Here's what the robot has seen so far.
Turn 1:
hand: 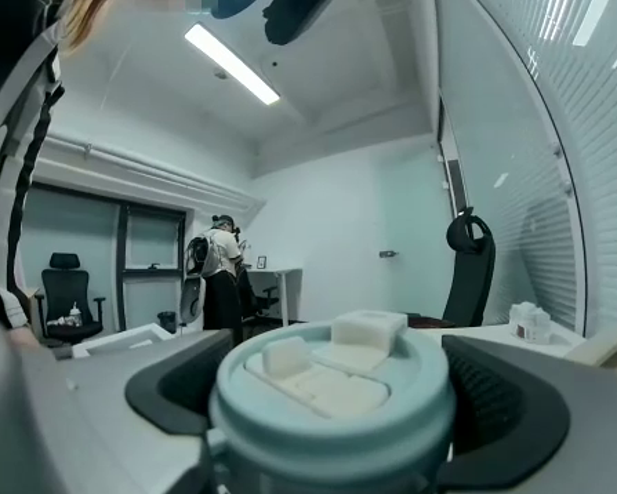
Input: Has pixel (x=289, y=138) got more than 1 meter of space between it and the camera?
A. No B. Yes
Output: B. Yes
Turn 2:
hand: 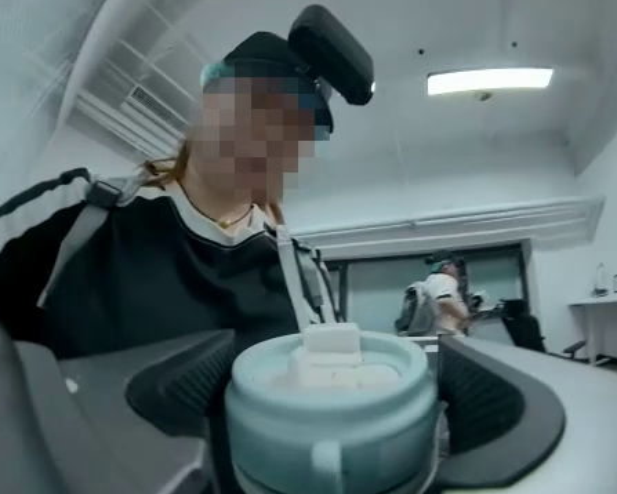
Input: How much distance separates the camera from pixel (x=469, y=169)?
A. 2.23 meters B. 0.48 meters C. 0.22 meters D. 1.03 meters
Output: A. 2.23 meters
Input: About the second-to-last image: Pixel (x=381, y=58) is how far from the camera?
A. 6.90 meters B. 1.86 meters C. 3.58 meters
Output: B. 1.86 meters
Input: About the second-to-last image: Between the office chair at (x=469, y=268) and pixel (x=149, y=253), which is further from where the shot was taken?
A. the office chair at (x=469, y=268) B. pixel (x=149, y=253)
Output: B. pixel (x=149, y=253)
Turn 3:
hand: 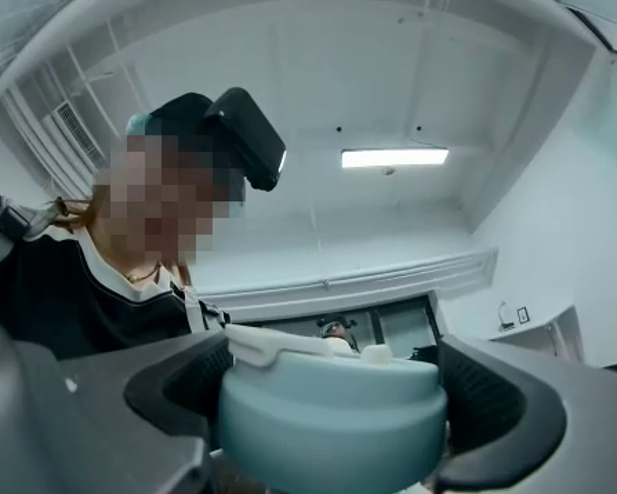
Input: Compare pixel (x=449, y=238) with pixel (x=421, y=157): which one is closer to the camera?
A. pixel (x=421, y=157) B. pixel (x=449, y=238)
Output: A. pixel (x=421, y=157)
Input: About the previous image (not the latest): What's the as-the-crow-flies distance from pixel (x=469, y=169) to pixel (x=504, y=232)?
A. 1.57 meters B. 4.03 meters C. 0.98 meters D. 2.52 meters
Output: C. 0.98 meters
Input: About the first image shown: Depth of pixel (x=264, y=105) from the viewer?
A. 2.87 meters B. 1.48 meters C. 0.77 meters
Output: A. 2.87 meters
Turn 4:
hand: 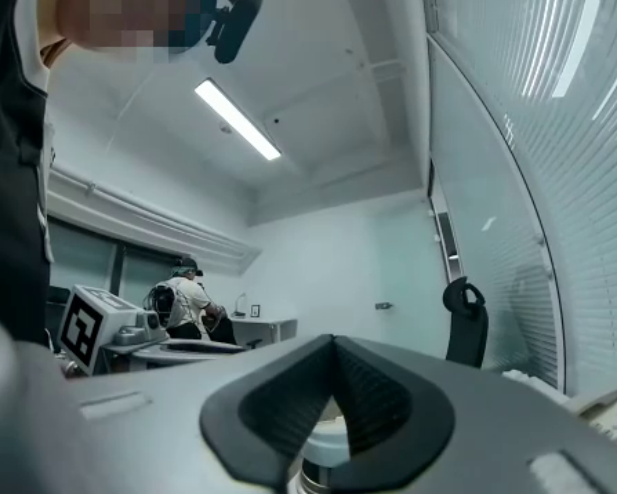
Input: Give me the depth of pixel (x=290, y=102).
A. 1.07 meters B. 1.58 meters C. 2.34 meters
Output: C. 2.34 meters
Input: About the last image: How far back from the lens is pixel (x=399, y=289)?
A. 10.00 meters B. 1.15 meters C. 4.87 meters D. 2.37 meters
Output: D. 2.37 meters
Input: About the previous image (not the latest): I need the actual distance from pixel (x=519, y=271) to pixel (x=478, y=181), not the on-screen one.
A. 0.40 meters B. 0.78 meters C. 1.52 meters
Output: C. 1.52 meters
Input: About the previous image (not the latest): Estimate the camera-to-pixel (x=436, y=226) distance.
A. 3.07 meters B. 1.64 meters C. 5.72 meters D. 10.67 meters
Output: A. 3.07 meters
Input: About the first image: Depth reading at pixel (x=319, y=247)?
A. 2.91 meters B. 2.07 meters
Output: A. 2.91 meters
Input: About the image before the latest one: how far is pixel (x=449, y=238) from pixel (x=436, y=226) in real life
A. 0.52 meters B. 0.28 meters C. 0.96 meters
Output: B. 0.28 meters
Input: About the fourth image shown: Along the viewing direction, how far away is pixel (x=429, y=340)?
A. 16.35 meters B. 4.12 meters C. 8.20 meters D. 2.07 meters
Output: D. 2.07 meters
